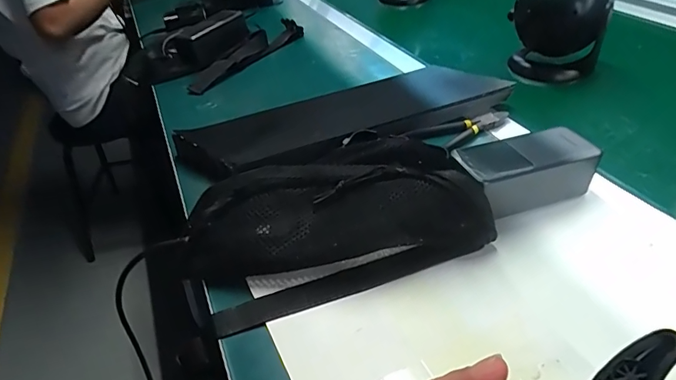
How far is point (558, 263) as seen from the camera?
0.356 meters

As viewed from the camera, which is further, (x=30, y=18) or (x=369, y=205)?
(x=30, y=18)

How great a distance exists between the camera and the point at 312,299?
346 mm

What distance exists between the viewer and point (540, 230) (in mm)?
383

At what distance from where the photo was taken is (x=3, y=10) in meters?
1.051

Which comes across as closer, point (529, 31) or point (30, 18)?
point (529, 31)

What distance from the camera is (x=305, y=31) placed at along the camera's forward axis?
2.591 feet

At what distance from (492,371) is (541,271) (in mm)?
222

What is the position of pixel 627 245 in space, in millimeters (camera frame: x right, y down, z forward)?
(241, 46, 364)

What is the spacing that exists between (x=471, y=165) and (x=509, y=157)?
0.118 feet

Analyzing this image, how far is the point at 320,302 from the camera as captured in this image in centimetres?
34.4

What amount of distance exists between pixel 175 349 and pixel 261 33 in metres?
0.547

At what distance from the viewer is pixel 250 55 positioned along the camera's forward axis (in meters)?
0.717

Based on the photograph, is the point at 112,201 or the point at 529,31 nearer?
the point at 529,31

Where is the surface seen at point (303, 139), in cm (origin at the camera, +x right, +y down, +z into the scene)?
(-3.8, -5.5, 47.7)

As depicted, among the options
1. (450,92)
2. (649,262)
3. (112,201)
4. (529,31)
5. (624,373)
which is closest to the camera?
(624,373)

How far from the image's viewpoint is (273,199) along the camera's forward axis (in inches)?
14.58

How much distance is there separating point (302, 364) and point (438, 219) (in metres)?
0.155

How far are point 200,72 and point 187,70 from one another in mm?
37

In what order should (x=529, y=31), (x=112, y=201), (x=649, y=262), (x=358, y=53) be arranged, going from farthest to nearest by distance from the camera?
1. (x=112, y=201)
2. (x=358, y=53)
3. (x=529, y=31)
4. (x=649, y=262)

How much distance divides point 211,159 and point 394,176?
0.215 meters

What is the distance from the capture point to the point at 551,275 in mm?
348

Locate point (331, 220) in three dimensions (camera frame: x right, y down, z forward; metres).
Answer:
(-0.006, 0.026, 0.363)
